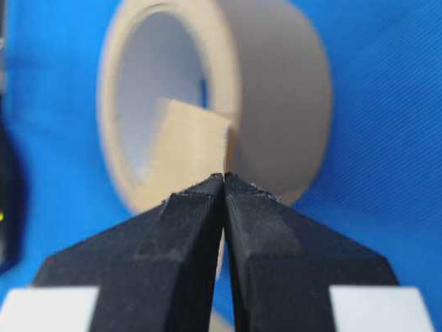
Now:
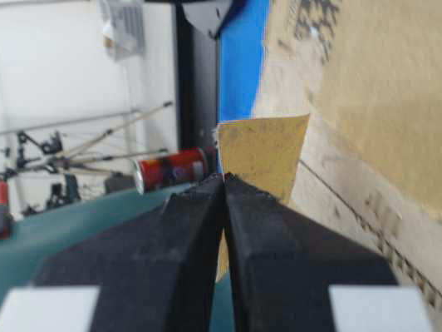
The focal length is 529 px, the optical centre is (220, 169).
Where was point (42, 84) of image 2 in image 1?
out of view
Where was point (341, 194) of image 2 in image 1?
out of view
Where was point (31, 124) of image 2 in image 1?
out of view
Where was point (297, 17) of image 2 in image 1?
out of view
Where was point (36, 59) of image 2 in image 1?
out of view
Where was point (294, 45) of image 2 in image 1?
out of view
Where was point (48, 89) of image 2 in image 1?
out of view
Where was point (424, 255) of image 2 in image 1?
out of view
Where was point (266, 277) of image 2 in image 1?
on the gripper
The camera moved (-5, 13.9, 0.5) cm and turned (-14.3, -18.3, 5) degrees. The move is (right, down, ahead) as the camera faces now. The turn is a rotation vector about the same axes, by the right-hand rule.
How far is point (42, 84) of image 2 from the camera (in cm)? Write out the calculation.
Match in image 1: out of view, so can't triangulate
Depth by eye ≈ 468.6 cm
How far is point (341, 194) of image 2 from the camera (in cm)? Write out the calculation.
Match in image 1: out of view, so can't triangulate
Depth by eye ≈ 19.8 cm
